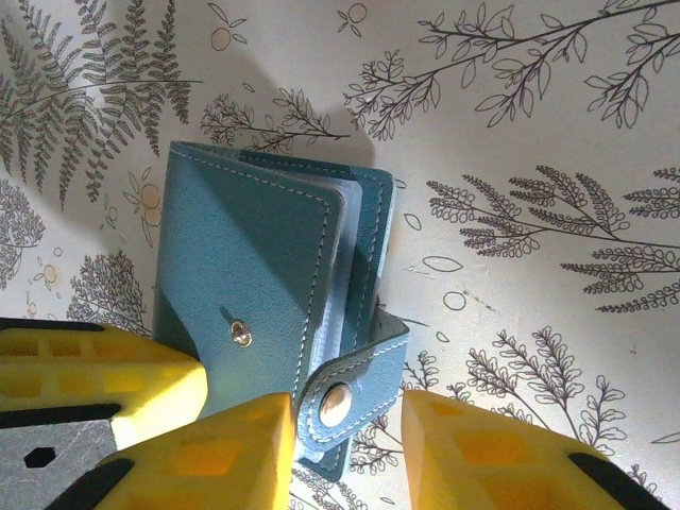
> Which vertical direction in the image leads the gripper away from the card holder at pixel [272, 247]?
down
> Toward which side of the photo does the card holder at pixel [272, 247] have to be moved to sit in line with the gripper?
right
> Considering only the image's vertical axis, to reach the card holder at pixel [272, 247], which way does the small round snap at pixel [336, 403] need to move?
up
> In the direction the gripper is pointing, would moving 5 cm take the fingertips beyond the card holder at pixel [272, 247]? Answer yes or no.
yes
